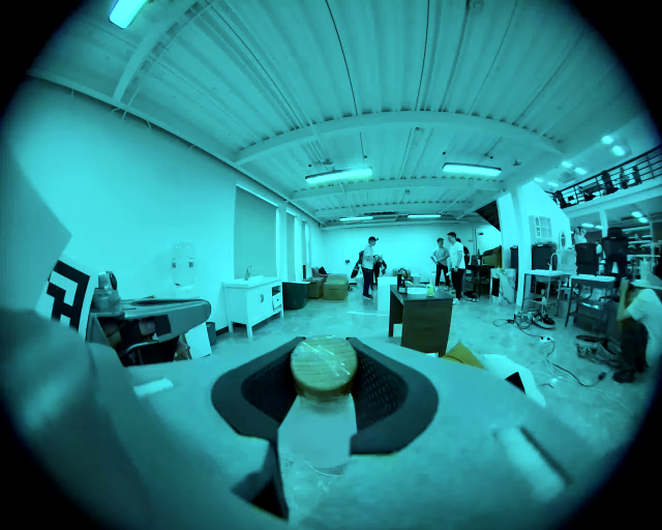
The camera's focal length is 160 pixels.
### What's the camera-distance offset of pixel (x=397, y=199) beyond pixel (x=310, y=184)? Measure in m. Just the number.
0.83

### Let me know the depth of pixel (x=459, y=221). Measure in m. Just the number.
4.48

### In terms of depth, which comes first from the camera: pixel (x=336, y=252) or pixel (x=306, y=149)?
pixel (x=306, y=149)

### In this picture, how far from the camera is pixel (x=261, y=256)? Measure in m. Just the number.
3.25

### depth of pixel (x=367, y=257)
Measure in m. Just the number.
3.89

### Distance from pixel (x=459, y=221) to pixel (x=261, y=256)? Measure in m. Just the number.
6.38

